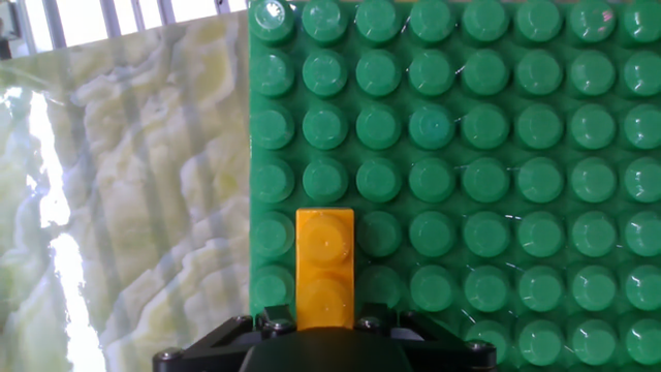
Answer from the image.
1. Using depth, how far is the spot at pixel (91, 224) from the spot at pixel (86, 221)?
about 0.004 metres
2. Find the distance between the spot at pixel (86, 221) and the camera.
about 0.332 metres
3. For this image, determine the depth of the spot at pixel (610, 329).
about 0.269 metres
